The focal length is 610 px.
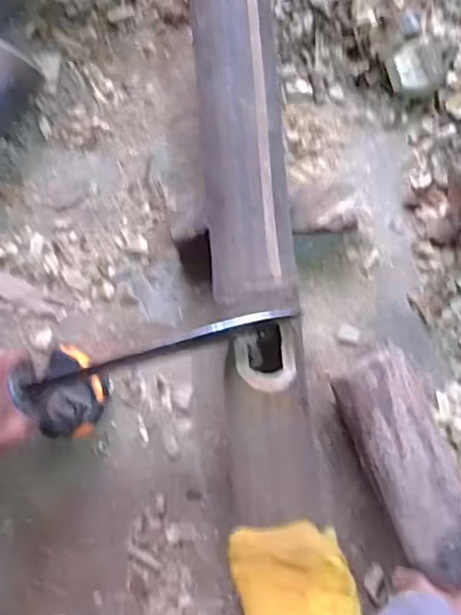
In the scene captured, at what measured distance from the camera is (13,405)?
46.5cm

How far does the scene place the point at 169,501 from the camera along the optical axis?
56.0cm

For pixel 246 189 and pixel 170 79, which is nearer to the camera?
pixel 246 189

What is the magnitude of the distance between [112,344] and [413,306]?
0.888 feet

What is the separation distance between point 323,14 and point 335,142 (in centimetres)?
11.5

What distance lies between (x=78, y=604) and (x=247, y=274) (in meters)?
0.325

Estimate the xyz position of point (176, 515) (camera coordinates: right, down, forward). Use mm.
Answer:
(-49, 172, 561)

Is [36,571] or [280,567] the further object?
[36,571]

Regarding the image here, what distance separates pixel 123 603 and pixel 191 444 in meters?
0.142

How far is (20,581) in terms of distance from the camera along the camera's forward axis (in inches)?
22.23

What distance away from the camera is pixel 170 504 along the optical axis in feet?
1.840

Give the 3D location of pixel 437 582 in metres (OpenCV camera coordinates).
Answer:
(0.139, 0.181, 0.472)

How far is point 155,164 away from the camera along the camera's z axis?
1.789ft

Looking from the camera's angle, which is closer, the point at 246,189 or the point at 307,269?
the point at 246,189

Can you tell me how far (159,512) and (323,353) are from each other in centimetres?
19.7

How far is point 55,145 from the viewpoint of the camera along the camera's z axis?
536 mm

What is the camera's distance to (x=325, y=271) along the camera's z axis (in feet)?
1.835

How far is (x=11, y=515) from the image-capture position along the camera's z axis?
22.07 inches

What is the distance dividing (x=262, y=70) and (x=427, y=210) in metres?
0.203

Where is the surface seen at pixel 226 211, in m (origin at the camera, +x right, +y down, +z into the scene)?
(-0.004, -0.077, 0.470)

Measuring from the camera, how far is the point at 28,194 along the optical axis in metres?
0.543
